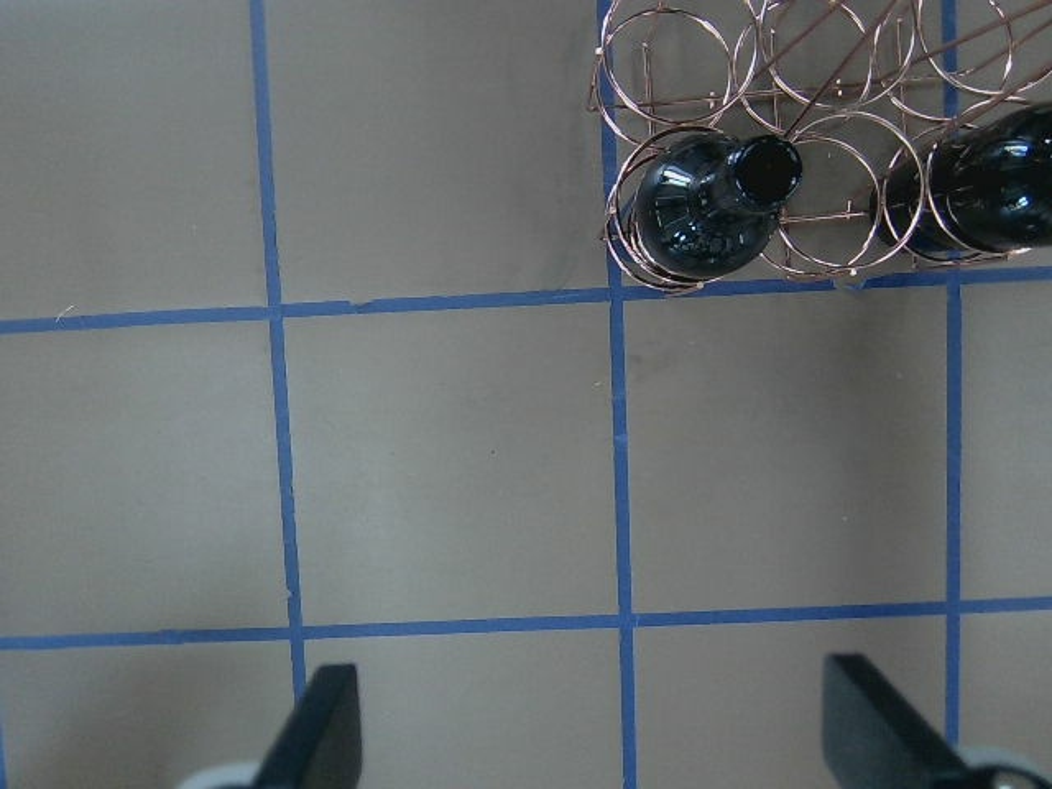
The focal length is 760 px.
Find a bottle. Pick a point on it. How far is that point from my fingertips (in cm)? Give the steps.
Where the fingertips would meet: at (587, 675), depth: about 16.0 cm
Bottle: at (692, 237), depth: about 36.7 cm
Forward = object depth - fingertip depth = 36.7 - 16.0 = 20.7 cm
Right of the fingertips: about 6.5 cm
Down from the fingertips: about -13.3 cm
Distance = sqrt(forward^2 + right^2 + down^2) = sqrt(20.7^2 + 6.5^2 + (-13.3)^2) = 25.4 cm
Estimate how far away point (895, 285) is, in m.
0.54
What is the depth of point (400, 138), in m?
0.54
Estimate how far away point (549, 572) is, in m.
0.56
